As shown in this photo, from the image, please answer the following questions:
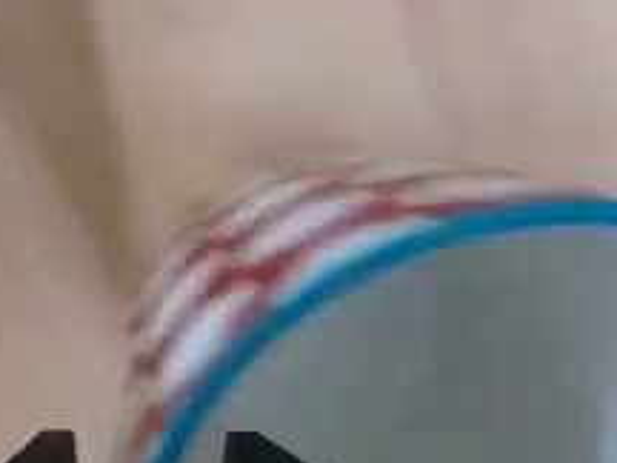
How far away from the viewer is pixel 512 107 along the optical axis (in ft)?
0.680

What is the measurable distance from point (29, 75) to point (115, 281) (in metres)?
0.046

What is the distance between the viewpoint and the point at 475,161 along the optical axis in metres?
0.207

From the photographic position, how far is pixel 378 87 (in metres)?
0.199

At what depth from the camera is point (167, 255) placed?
0.604 feet

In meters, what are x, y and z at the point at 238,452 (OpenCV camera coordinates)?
(-0.007, 0.024, 0.099)

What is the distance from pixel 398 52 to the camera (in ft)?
0.652

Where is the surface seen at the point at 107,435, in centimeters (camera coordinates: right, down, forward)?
(-4.4, 4.5, 19.8)

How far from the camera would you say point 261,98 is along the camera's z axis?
0.633 feet

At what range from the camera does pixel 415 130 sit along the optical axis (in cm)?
20.3

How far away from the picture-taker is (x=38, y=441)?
0.096m

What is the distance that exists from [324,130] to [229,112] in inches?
0.78

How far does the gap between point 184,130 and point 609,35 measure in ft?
0.287

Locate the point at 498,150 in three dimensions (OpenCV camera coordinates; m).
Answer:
(0.037, -0.016, 0.208)

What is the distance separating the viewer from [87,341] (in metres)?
0.193
